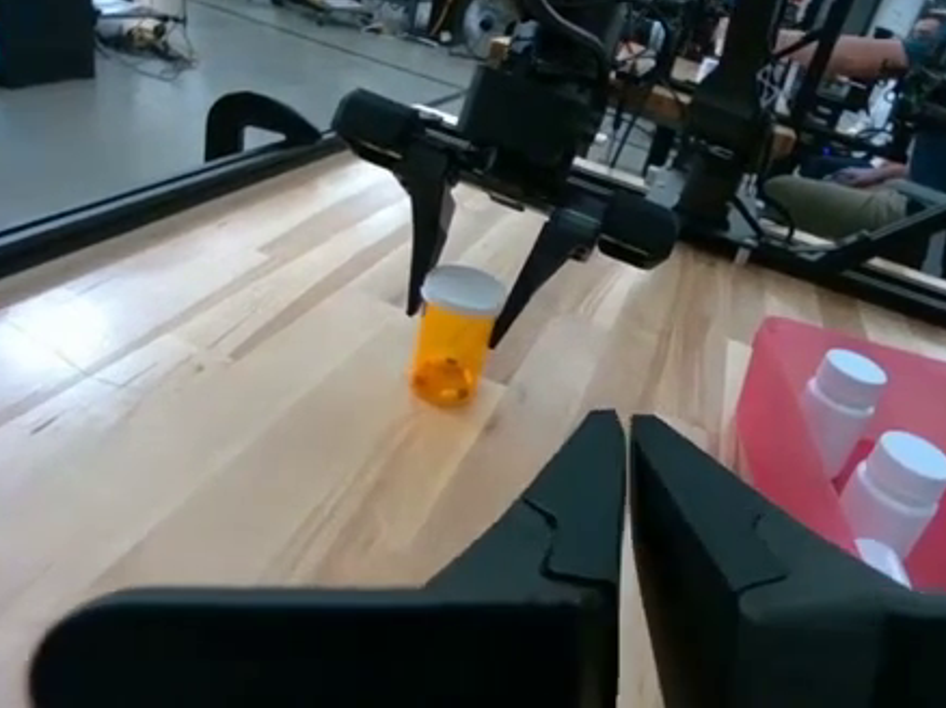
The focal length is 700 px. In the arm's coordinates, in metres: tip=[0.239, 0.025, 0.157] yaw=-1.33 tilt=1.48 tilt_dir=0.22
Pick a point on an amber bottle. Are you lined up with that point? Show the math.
Amber bottle: pixel (450, 339)
Going straight down, the gripper lands: below the picture
Gap right in the picture ≈ -0.047 m
Gap up in the picture ≈ 0.243 m
Picture right, in the arm's axes = (cos(yaw), sin(yaw)) = (cos(-1.33), sin(-1.33)) = (0.238, -0.971)
Picture up, in the arm's axes = (-sin(yaw), cos(yaw)) = (0.971, 0.238)
Move = gap right * picture right + gap up * picture up = -0.047 * (0.238, -0.971) + 0.243 * (0.971, 0.238) = (0.225, 0.103) m
Target = tip + move = (0.239, 0.025) + (0.225, 0.103) = (0.464, 0.128) m
Distance to move = sqrt(0.225^2 + 0.103^2) = 0.247 m
Lined up (within 0.02 m)? 0.247 >= 0.02, so no
